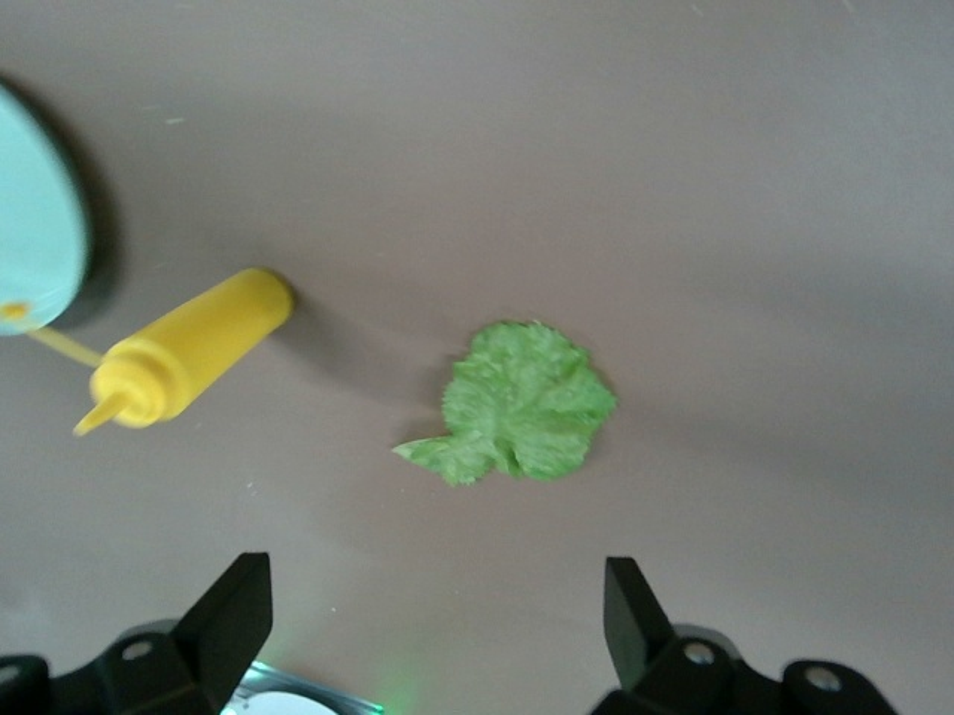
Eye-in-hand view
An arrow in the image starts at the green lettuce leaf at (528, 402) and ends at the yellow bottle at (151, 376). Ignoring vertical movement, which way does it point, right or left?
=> left
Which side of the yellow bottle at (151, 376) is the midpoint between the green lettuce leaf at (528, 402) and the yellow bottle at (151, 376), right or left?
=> right
